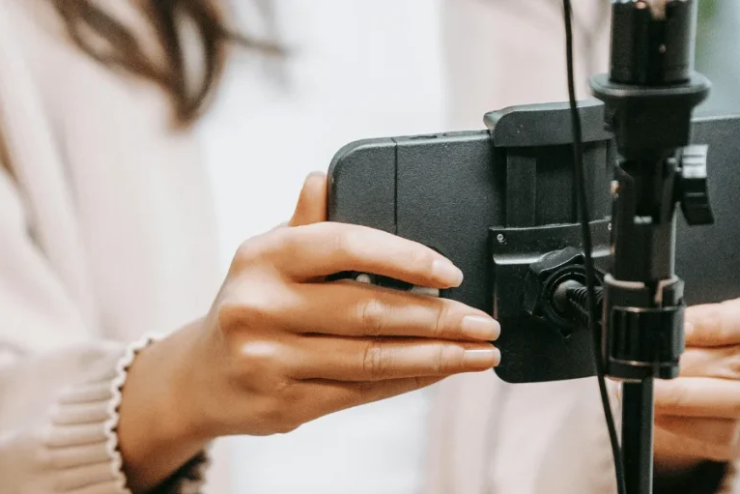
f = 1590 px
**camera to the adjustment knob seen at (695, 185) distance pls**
59.8 centimetres

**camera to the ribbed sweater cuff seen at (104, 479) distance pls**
82.7 centimetres

